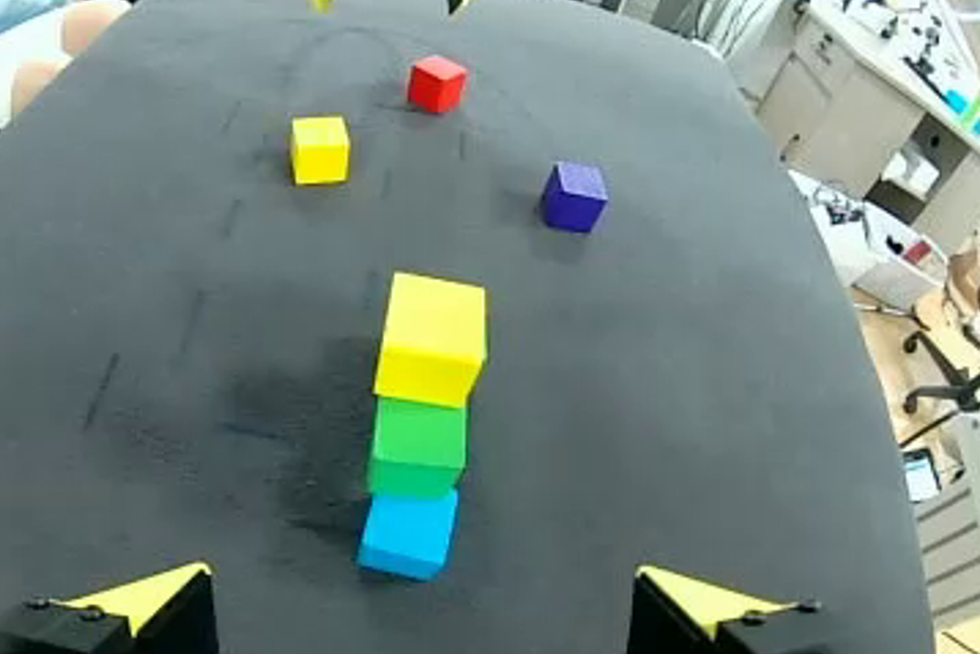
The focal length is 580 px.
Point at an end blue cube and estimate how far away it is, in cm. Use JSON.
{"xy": [409, 532], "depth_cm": 20.0}
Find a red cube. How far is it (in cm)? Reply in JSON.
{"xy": [439, 80], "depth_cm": 37.5}
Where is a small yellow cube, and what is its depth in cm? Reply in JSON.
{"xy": [318, 135], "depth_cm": 31.5}
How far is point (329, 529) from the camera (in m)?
0.225
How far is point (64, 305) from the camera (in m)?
0.258
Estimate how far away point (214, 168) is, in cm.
32.9
